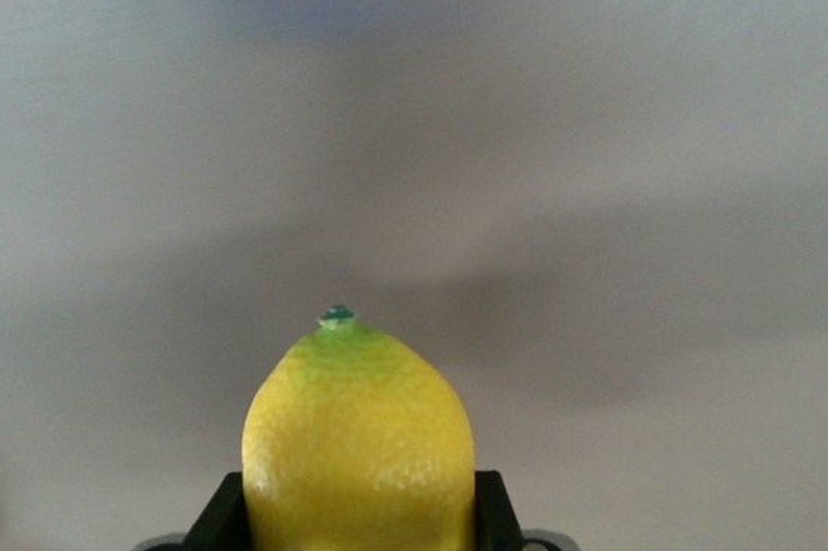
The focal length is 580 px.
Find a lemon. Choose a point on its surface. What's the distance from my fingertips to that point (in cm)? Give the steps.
Where the fingertips would meet: pixel (364, 492), depth ~ 16.4 cm
Lemon: pixel (357, 445), depth ~ 13.2 cm
Forward = object depth - fingertip depth = 13.2 - 16.4 = -3.2 cm
Right of the fingertips ~ 0.1 cm
Down from the fingertips ~ -2.2 cm
Total distance = sqrt(forward**2 + right**2 + down**2) = sqrt((-3.2)**2 + 0.1**2 + (-2.2)**2) = 3.9 cm
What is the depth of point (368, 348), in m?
0.15
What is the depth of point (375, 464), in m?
0.13
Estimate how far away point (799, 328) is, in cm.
19.7
